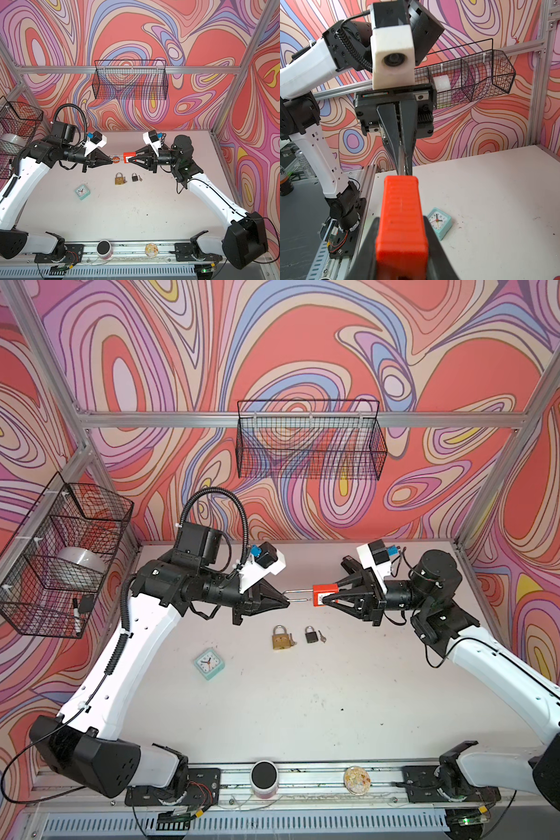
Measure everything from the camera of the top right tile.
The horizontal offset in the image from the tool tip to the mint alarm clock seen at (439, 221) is 0.120 m to the right.
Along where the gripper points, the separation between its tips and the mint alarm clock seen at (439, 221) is 0.251 m.
